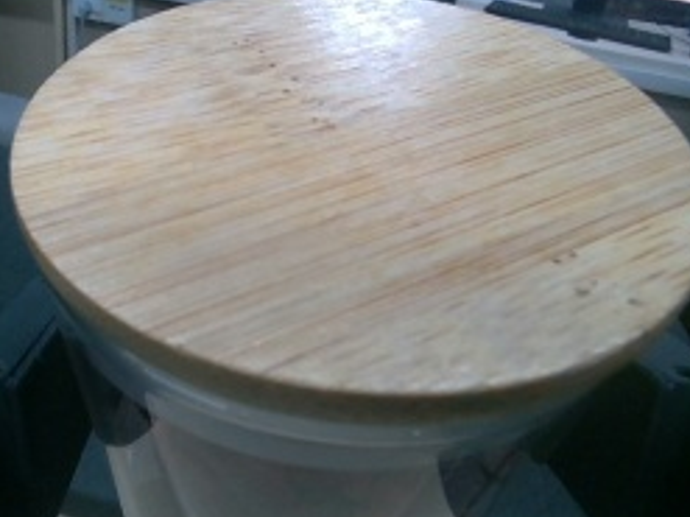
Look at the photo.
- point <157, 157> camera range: 6 centimetres.
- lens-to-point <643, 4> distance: 171 centimetres.
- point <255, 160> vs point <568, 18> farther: Point <568, 18>.
